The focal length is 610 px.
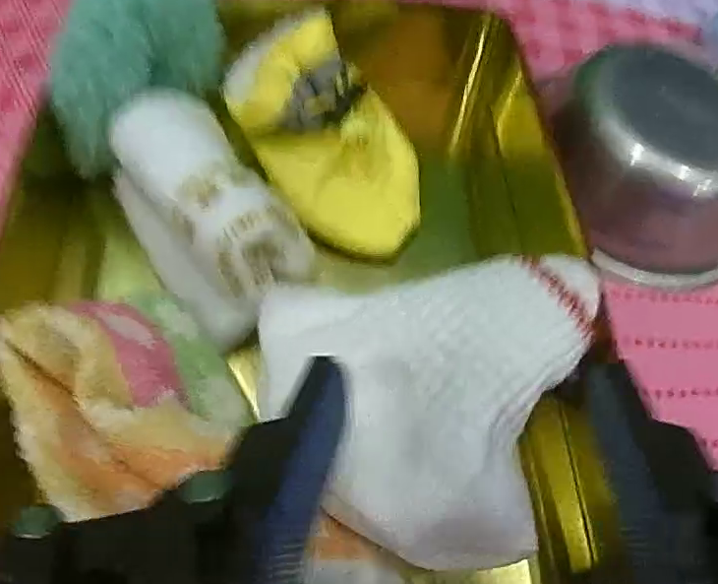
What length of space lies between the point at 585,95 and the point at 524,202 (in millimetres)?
63

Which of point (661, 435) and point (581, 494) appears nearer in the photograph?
point (661, 435)

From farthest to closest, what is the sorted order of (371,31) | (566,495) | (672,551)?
(371,31)
(566,495)
(672,551)

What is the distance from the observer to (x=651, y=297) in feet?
0.76

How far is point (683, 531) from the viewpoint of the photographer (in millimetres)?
73

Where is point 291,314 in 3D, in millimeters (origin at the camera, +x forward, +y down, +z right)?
(168, 6, -19)

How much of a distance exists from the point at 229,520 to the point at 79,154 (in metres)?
0.16

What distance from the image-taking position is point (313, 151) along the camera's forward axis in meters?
0.21

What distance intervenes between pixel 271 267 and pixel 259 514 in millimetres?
106

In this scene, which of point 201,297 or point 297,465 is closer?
point 297,465

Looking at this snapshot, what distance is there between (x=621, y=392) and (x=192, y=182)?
13.5 cm

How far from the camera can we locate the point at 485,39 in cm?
23.2

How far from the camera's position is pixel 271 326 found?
16.8cm

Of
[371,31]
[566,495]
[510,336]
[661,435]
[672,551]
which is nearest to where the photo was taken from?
[672,551]

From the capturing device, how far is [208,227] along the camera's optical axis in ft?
0.58

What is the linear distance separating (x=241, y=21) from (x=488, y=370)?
169mm

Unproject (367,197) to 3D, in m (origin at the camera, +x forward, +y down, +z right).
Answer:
(0.213, -0.033, 0.003)

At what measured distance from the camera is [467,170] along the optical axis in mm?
248

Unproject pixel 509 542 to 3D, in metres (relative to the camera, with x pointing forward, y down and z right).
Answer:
(0.141, 0.064, 0.035)

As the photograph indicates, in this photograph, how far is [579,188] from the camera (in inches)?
9.22

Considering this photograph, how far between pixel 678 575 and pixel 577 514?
0.11 meters

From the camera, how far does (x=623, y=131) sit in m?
0.22
